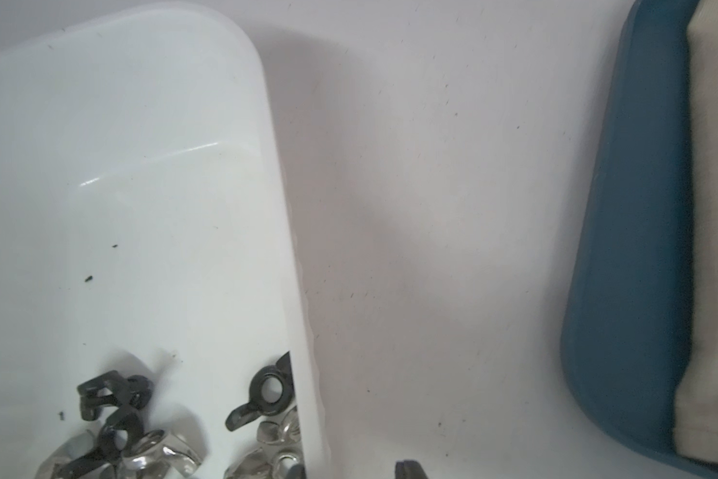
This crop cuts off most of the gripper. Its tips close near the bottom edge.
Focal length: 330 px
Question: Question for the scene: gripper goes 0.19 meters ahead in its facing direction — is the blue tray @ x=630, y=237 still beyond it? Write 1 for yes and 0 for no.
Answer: 0

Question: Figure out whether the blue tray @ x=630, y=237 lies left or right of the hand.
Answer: right

